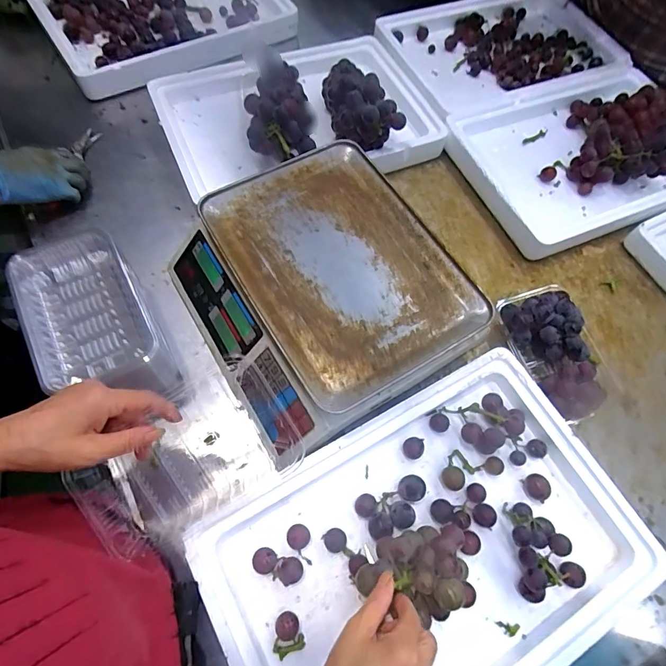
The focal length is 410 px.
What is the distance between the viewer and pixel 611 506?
48.4cm

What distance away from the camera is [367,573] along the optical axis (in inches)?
16.48

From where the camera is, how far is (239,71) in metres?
0.78

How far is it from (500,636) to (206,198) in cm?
60.8

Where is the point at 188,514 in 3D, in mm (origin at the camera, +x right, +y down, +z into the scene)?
(-166, 208, 474)

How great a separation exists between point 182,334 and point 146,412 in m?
0.22

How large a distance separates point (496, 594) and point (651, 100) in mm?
852

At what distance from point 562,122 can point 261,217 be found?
659 millimetres

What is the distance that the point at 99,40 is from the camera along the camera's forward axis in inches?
33.75

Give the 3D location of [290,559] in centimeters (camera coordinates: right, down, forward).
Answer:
(-4.5, 24.2, 44.3)

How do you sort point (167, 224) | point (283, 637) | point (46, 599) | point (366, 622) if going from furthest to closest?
point (167, 224), point (283, 637), point (366, 622), point (46, 599)

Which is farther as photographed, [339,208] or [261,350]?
[339,208]

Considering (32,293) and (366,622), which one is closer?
(366,622)

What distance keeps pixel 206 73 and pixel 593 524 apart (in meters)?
0.94

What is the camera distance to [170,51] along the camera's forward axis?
81.1 cm

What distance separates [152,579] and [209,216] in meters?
0.40

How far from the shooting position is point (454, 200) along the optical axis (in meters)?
0.72

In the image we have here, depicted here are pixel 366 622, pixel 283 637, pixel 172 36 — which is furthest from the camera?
pixel 172 36

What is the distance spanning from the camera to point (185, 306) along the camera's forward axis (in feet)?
1.93

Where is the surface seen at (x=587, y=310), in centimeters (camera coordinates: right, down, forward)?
(39.1, -3.5, 63.8)

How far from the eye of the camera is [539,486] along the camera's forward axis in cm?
48.8

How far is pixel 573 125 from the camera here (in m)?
0.80

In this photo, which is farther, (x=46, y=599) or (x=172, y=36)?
(x=172, y=36)
